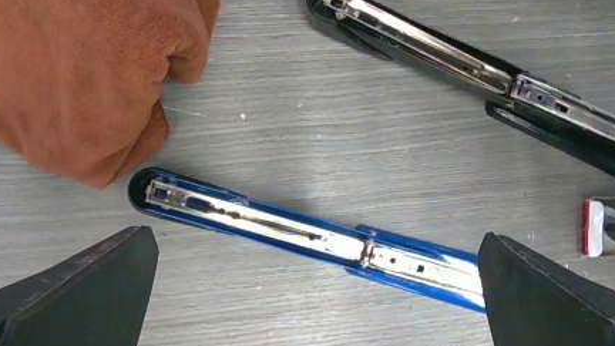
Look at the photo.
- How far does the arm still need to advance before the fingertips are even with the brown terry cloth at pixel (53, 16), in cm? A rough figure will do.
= 14
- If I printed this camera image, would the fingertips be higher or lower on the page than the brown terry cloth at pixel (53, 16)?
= lower
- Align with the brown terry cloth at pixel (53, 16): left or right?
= left
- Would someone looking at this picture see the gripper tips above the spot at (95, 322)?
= yes
